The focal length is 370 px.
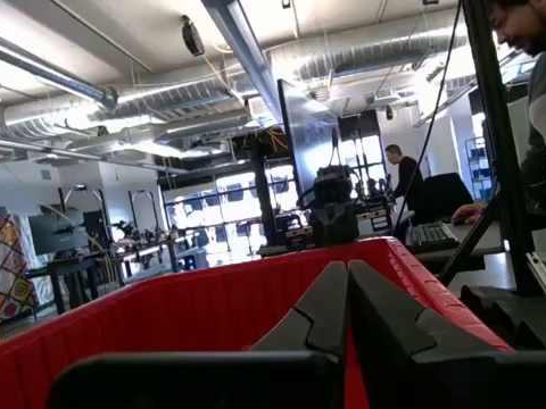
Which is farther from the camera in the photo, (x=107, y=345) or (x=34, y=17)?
(x=34, y=17)

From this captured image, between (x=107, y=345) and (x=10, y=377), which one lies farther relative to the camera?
(x=107, y=345)

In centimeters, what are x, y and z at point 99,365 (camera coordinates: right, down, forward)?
(-1.7, 1.6, 3.7)

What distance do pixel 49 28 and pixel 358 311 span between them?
411.6 centimetres

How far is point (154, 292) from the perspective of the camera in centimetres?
64.5

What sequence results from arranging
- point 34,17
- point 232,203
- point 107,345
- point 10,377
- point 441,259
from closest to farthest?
point 10,377, point 107,345, point 441,259, point 34,17, point 232,203

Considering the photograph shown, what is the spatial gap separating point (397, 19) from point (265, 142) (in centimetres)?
310.1

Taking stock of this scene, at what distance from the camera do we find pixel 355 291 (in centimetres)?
8.6

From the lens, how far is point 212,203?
5665 mm

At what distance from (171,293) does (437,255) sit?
71.3cm

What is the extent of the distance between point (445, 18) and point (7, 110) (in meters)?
4.91

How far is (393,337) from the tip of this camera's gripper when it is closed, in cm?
4.5

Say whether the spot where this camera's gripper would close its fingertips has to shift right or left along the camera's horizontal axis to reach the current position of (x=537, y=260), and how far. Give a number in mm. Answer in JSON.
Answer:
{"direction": "right", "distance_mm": 500}

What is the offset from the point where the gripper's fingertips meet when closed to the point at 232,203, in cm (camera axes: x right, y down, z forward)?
(-60.8, -2.6, 548.6)

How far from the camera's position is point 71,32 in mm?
3460

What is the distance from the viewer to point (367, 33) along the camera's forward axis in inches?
145.76

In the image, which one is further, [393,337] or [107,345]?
[107,345]

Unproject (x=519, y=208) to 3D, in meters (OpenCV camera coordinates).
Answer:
(0.484, 0.008, 0.676)

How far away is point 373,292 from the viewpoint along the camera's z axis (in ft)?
0.26

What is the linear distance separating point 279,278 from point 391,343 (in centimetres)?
55.3

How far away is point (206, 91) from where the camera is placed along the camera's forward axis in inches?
170.54

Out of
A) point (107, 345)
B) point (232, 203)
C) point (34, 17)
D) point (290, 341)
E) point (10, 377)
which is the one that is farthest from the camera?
point (232, 203)

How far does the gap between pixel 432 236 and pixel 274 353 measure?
1203 millimetres

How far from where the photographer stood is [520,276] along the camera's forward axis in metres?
0.68

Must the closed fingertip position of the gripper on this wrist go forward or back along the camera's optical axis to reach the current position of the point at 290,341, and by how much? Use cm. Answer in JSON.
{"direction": "back", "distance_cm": 4.7}

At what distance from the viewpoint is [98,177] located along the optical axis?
5.80 m

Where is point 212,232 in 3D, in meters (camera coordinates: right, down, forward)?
(-0.886, 0.416, 5.577)
